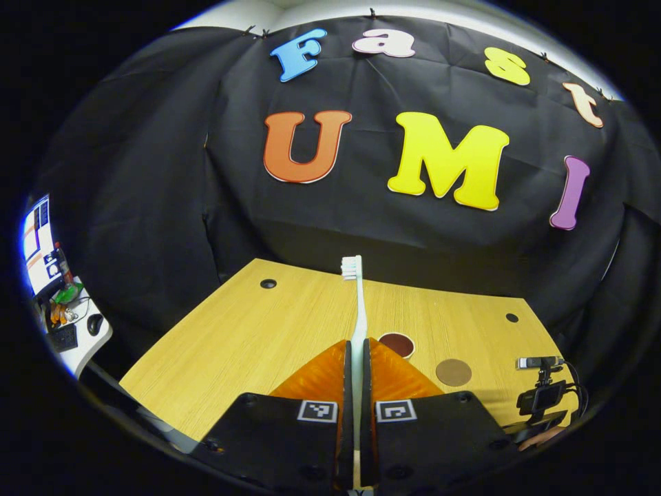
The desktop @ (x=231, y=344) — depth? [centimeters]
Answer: About 41 centimeters
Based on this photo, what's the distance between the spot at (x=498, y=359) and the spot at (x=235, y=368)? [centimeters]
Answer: About 60 centimeters
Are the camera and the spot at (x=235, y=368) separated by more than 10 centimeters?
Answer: Yes
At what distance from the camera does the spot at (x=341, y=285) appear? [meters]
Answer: About 0.68 meters
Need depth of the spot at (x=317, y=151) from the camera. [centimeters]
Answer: About 63 centimeters
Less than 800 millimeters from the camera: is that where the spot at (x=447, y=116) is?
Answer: Yes
